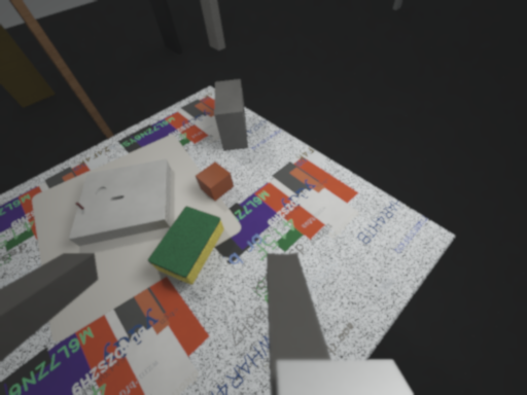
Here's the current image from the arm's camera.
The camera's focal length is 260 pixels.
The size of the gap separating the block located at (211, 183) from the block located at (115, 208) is 2 in.
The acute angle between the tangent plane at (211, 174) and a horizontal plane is 0 deg.
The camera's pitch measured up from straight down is 37 deg.
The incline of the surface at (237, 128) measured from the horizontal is 90 deg.
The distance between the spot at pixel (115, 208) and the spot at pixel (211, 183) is 6 in.
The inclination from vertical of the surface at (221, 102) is 90 deg.
